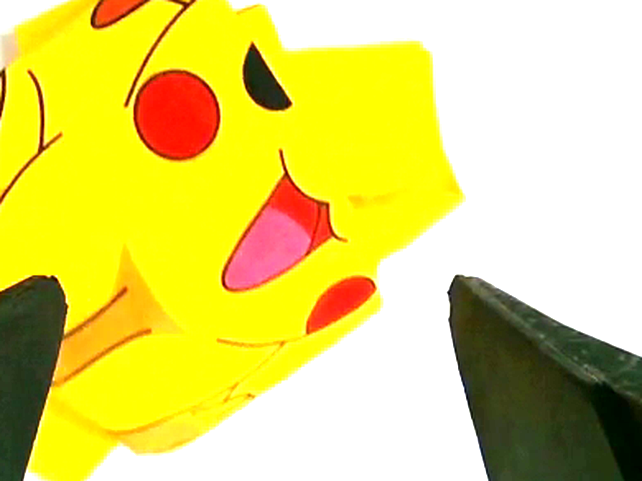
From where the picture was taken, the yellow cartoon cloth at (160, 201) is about 25.4 centimetres away.
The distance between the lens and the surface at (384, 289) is 37.6 centimetres.
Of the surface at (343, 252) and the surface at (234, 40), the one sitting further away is the surface at (343, 252).
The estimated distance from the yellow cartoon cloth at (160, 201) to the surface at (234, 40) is 6.9 centimetres.
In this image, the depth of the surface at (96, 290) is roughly 25.4 centimetres.
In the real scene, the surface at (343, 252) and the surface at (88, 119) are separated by 12.2 centimetres, point to point.
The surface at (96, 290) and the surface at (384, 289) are 17.6 centimetres apart.
